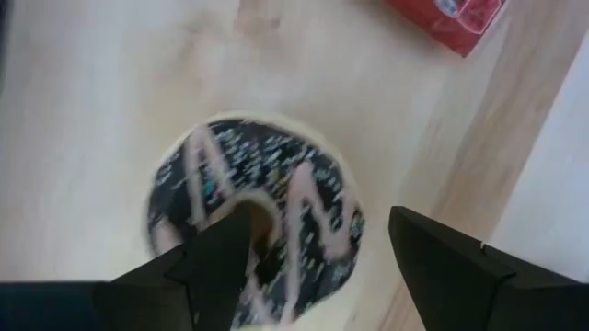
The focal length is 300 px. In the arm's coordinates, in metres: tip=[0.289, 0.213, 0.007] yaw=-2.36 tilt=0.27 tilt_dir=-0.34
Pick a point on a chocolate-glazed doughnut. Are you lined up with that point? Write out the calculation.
Chocolate-glazed doughnut: pixel (248, 216)
Going straight down, the gripper lands at: (324, 220)
Error right in the image: about -0.023 m
Error up in the image: about 0.005 m
Image right, in the arm's axes = (cos(yaw), sin(yaw)) = (cos(-2.36), sin(-2.36)) = (-0.710, -0.704)
Image up, in the arm's axes = (-sin(yaw), cos(yaw)) = (0.704, -0.710)
Move = error right * image right + error up * image up = -0.023 * (-0.710, -0.704) + 0.005 * (0.704, -0.710) = (0.020, 0.013) m
New position = tip + move = (0.289, 0.213) + (0.020, 0.013) = (0.309, 0.226) m
Distance to move = sqrt(0.020^2 + 0.013^2) = 0.024 m
Lined up (within 0.02 m)? 0.024 >= 0.02, so no
